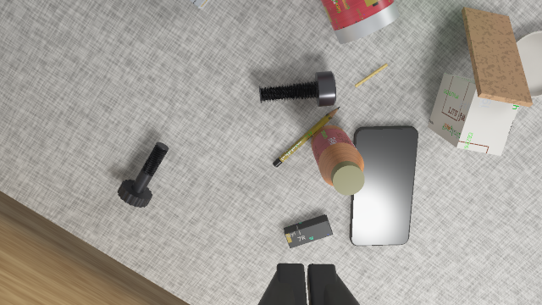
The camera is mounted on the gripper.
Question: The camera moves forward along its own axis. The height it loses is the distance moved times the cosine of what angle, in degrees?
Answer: 18°.

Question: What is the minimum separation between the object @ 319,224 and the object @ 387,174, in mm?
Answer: 23 mm.

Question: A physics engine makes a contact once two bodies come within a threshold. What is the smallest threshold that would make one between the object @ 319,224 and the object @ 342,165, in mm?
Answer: 69 mm.

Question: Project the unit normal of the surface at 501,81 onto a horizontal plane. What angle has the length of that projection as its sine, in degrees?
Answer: 50°.

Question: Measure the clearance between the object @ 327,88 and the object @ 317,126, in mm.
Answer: 13 mm.

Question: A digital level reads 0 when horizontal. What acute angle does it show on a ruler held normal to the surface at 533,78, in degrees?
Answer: 90°.

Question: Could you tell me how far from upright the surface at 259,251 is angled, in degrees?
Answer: 90°.

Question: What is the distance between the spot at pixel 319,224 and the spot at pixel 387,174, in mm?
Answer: 102 mm.

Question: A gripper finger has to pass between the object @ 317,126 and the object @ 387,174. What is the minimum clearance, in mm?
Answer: 33 mm.

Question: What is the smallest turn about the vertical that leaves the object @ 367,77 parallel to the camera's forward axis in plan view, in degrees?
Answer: 58°.

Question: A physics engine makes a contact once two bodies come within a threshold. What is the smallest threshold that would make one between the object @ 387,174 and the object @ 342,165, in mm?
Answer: 6 mm.

